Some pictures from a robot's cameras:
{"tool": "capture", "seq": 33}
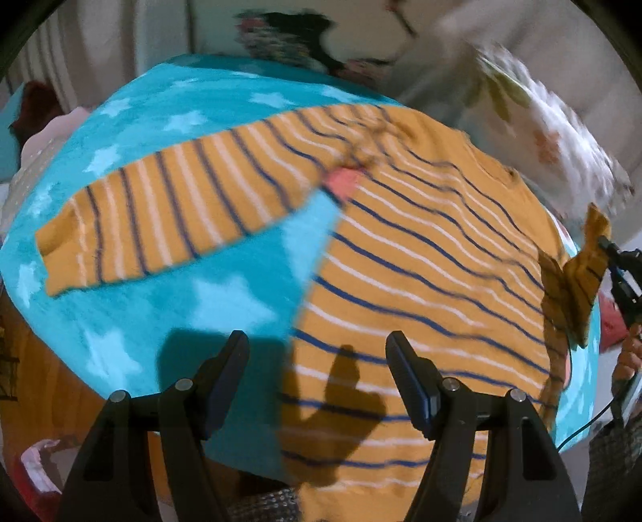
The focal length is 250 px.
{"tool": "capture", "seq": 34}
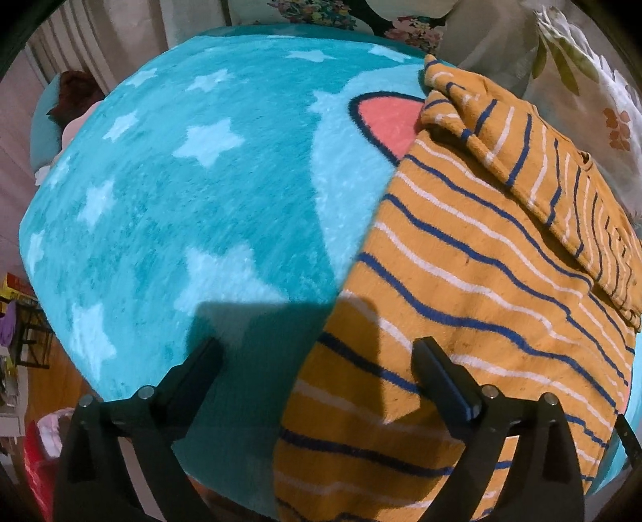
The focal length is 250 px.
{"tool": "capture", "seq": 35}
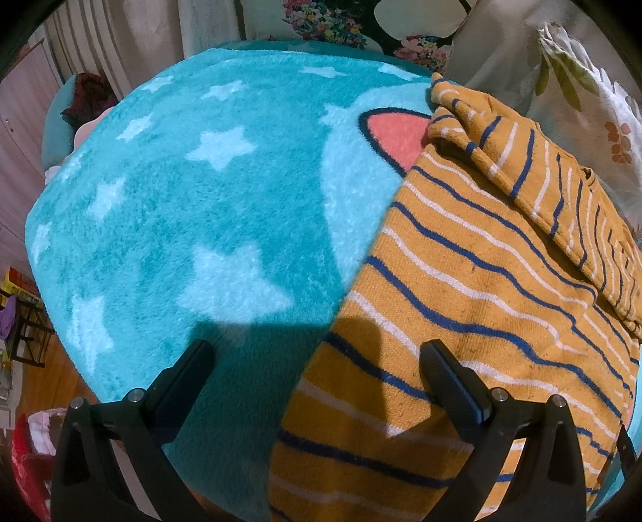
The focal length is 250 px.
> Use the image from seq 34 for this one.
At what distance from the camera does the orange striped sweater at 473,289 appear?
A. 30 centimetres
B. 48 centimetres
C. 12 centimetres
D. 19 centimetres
C
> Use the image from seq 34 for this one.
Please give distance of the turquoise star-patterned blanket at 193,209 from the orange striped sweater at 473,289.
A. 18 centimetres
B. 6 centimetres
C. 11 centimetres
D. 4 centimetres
A
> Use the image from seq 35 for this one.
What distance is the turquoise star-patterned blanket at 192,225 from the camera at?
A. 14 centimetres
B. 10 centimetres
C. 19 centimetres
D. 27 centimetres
A
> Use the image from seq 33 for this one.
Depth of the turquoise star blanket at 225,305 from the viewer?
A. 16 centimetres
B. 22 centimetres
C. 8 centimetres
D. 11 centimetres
A
